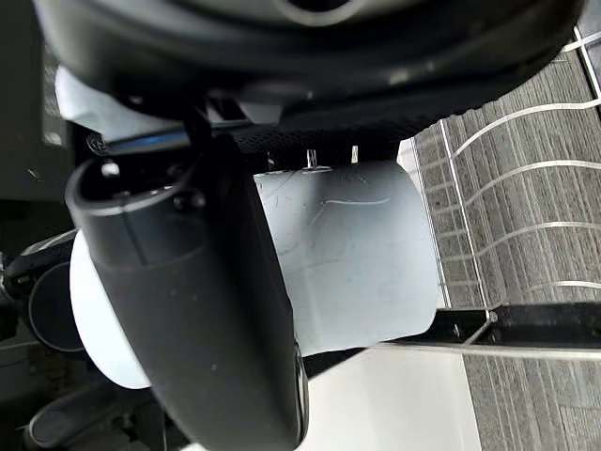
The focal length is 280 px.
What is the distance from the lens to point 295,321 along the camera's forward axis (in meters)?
0.10

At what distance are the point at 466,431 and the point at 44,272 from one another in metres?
0.74

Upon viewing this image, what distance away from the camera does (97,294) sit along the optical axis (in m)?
0.11

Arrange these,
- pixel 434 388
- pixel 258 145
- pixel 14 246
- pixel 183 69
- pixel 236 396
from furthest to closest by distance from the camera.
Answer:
1. pixel 434 388
2. pixel 14 246
3. pixel 258 145
4. pixel 236 396
5. pixel 183 69

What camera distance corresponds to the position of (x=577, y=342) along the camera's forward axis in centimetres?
17.1

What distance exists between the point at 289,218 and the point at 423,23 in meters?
0.07

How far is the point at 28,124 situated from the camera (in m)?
0.19

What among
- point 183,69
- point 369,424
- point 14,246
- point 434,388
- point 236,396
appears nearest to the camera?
point 183,69

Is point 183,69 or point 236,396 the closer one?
point 183,69

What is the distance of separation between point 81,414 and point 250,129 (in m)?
0.22

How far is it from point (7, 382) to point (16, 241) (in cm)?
8.6

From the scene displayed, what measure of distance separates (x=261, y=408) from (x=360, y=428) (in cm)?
36.9

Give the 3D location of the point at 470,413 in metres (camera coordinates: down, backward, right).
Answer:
(0.399, -0.599, 0.356)

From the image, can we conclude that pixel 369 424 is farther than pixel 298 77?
Yes

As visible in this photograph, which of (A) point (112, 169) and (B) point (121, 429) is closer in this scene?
(A) point (112, 169)

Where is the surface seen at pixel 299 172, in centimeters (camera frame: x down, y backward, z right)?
(-2.1, -10.8, -0.2)

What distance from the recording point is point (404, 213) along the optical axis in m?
0.10

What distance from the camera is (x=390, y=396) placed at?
413 mm

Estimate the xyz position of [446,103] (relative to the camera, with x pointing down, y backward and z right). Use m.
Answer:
(-0.023, -0.052, 0.026)

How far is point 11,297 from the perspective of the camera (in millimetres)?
166

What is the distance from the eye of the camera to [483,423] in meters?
0.60

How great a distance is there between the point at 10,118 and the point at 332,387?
385 mm

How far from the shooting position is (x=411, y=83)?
46 mm
